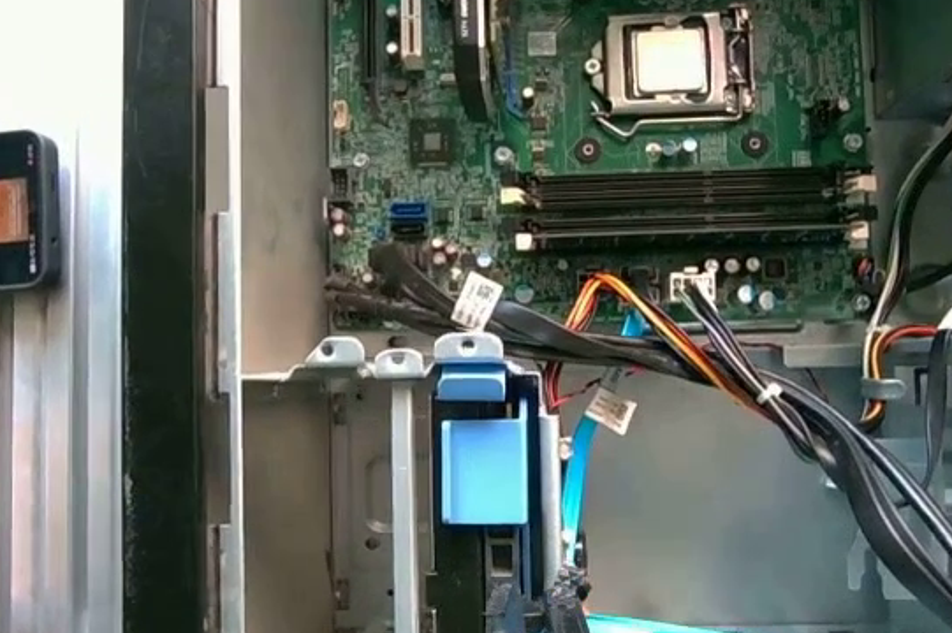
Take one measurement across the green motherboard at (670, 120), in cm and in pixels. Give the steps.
Actual size ≈ 24.3 cm
Edge pixels: (331, 120), (866, 120)
Size in pixels = 866 − 331 = 535 px
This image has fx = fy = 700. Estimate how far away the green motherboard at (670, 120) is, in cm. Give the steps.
Depth = focal length × actual size ÷ size in pixels = 700 × 24.3 ÷ 535 = 31.8 cm
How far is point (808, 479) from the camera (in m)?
0.324
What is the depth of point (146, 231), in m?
0.164
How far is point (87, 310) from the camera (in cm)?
34.6
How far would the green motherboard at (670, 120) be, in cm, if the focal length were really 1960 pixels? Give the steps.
Depth = focal length × actual size ÷ size in pixels = 1960 × 24.3 ÷ 535 = 89.0 cm
